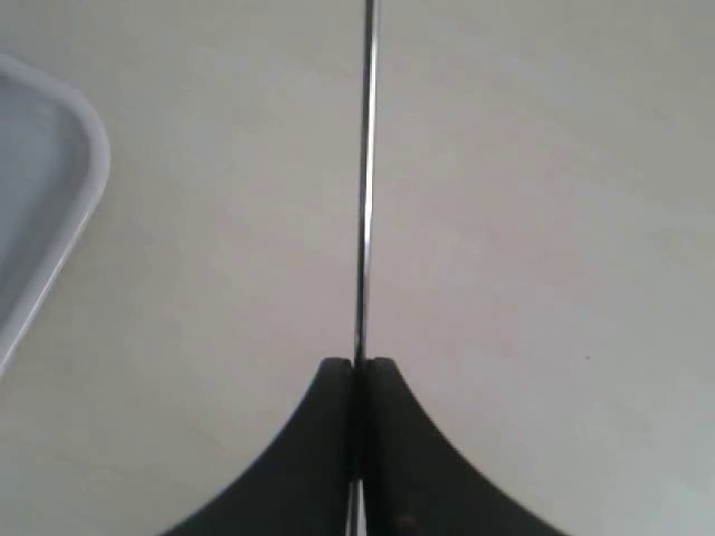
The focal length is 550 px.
### Please report the distance between the lens and the spot at pixel (x=296, y=235). I need it in millimetres. Use a full sentence.
The depth of the spot at pixel (x=296, y=235) is 198 millimetres.

### I'd like the distance from the camera to the spot at pixel (x=602, y=270). I need it in millimetres. Use a full sentence.
The photo places the spot at pixel (x=602, y=270) at a depth of 206 millimetres.

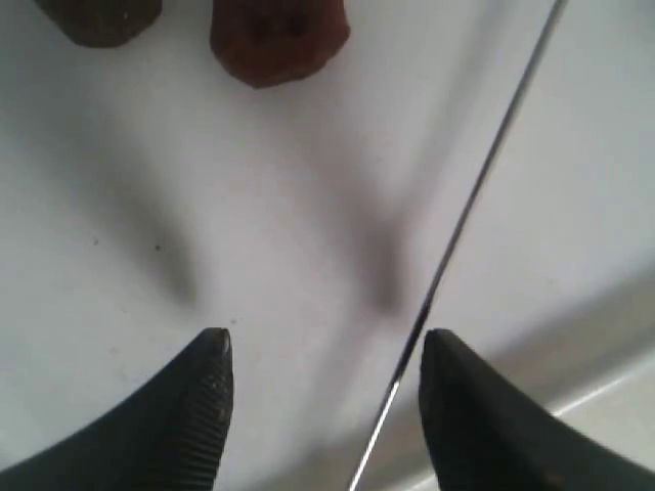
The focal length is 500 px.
### Please report the distance between the lens and the spot at pixel (x=374, y=281). I need it in millimetres. Use a full sentence.
The depth of the spot at pixel (x=374, y=281) is 129 millimetres.

### I'd like the distance from the camera to the spot at pixel (x=39, y=254). I need it in millimetres. Use a full sentence.
The photo places the spot at pixel (x=39, y=254) at a depth of 130 millimetres.

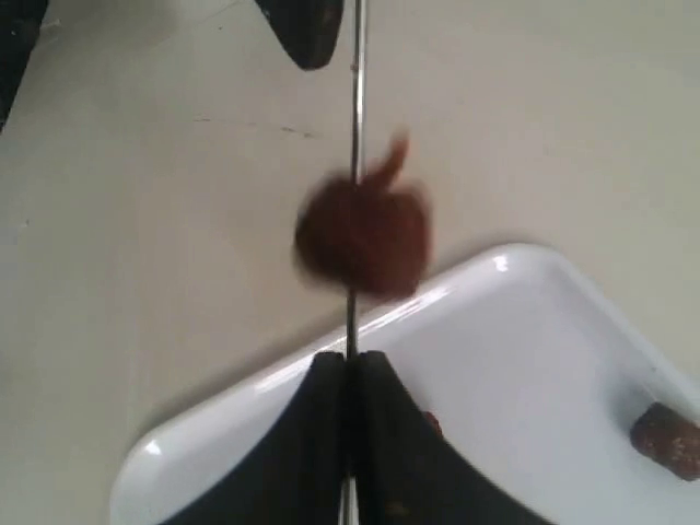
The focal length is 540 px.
### Please report the distance between the lens and the spot at pixel (x=357, y=470). I need it in millimetres. Use a full sentence.
The depth of the spot at pixel (x=357, y=470) is 101 millimetres.

### I'd like the distance from the camera to the spot at pixel (x=275, y=266). I need it in millimetres. Use a full sentence.
The photo places the spot at pixel (x=275, y=266) at a depth of 353 millimetres.

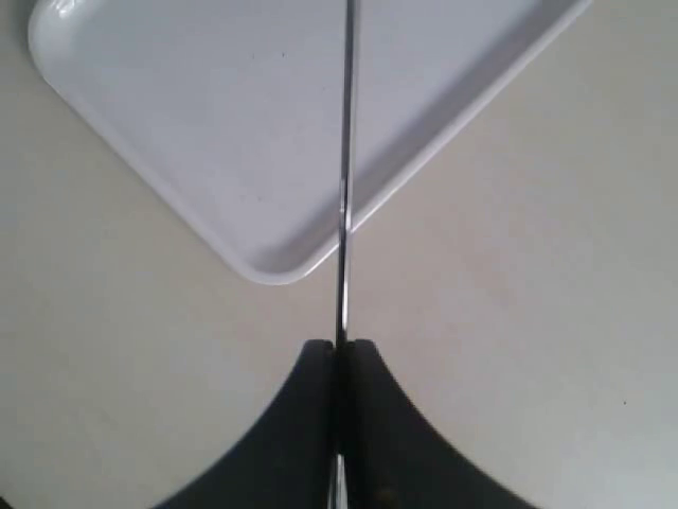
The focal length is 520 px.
### Please report the distance between the lens and the spot at pixel (x=248, y=357). I need it in millimetres. Use a full sentence.
The depth of the spot at pixel (x=248, y=357) is 285 millimetres.

### I'd like the distance from the camera to the spot at pixel (x=670, y=211). I need it in millimetres. Use a full sentence.
The photo places the spot at pixel (x=670, y=211) at a depth of 291 millimetres.

